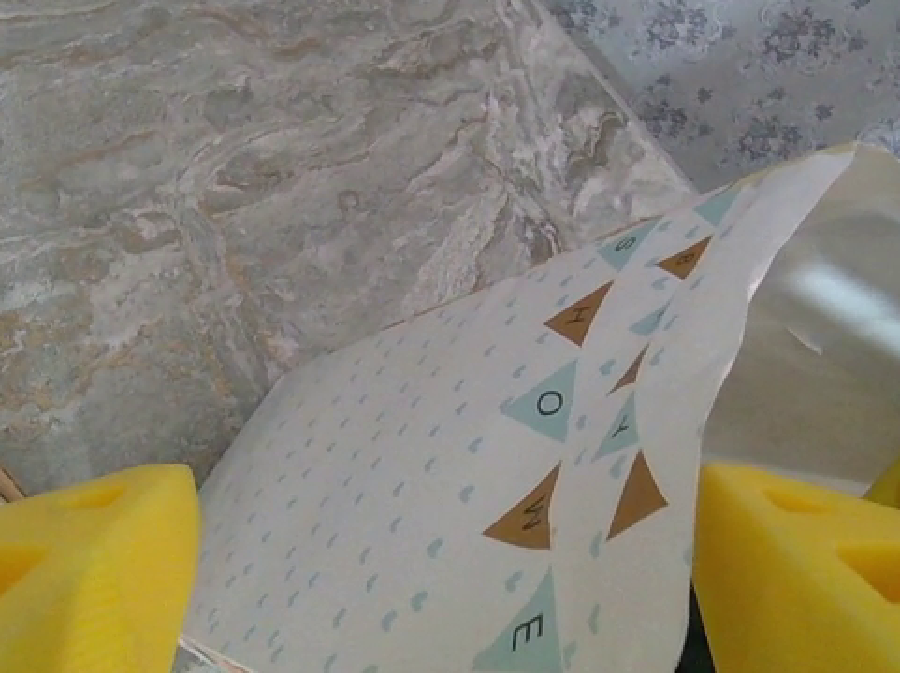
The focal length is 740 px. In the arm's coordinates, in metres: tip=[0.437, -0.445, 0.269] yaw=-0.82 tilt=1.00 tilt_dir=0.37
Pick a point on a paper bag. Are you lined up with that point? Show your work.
Paper bag: at (457, 498)
Going straight down, the gripper lands at: (130, 554)
Offset right in the picture: about 0.023 m
Offset up in the picture: about 0.004 m
Picture right, in the arm's axes = (cos(yaw), sin(yaw)) = (cos(-0.82), sin(-0.82)) = (0.682, -0.731)
Picture up, in the arm's axes = (-sin(yaw), cos(yaw)) = (0.731, 0.682)
Move = offset right * picture right + offset up * picture up = 0.023 * (0.682, -0.731) + 0.004 * (0.731, 0.682) = (0.019, -0.014) m
Target = tip + move = (0.437, -0.445) + (0.019, -0.014) = (0.456, -0.459) m
Length of the move = sqrt(0.019^2 + (-0.014)^2) = 0.024 m
Lined up (within 0.02 m)? 0.024 >= 0.02, so no
